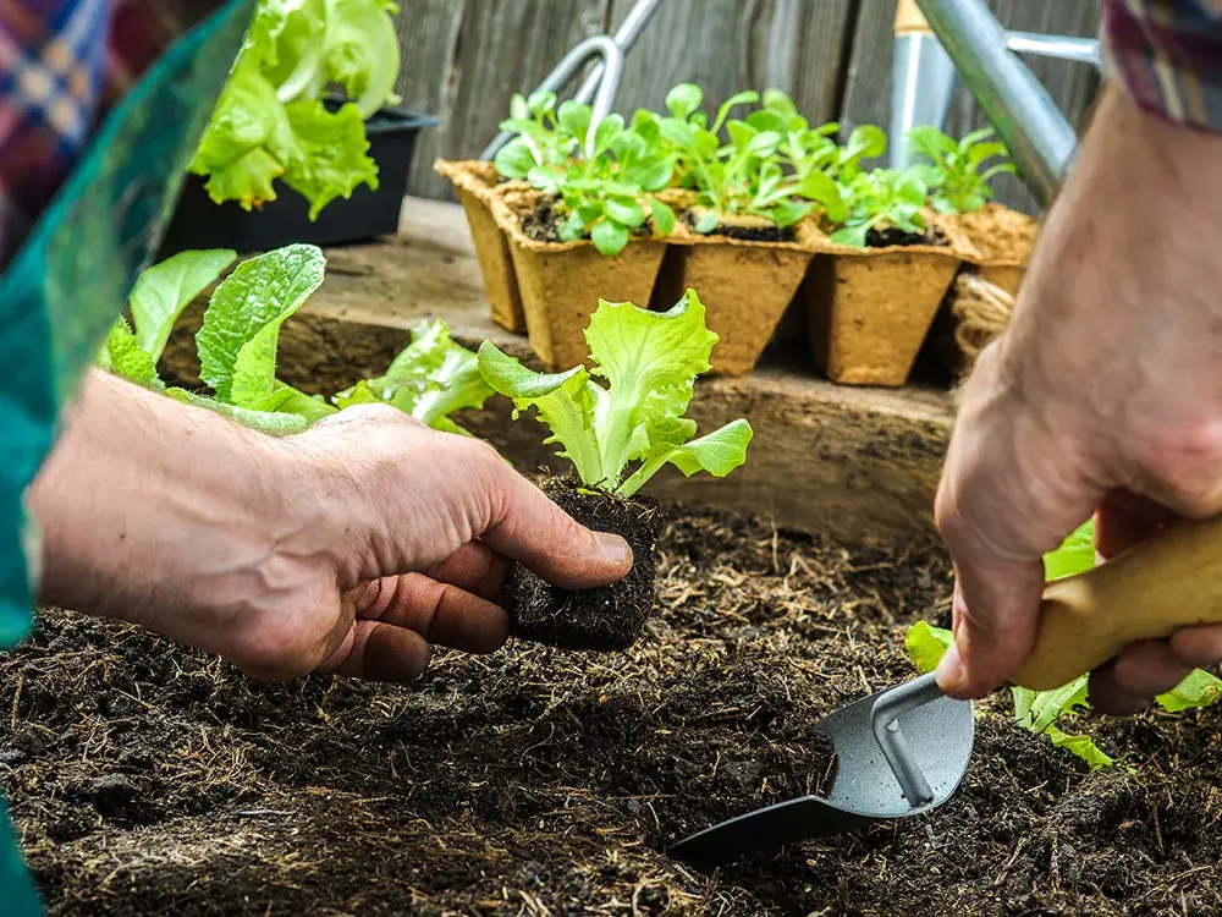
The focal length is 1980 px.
What's the distance to the black plastic pot at 296,209 from the camera position? A rough figure will do. Tell me briefly.

Its depth is about 93 cm.

